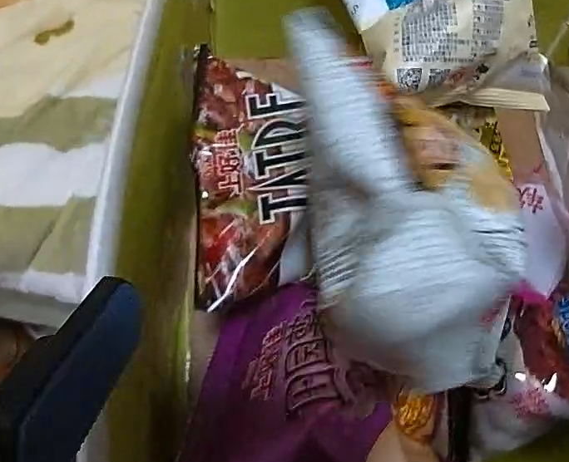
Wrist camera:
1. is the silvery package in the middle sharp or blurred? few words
Blurred, looks like motion blur
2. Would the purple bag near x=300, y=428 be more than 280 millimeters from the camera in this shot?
no
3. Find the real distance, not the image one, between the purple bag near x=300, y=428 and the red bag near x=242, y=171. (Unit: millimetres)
97 millimeters
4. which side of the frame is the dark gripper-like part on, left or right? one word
Left
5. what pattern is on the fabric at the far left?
It has wide green and off-white stripes.
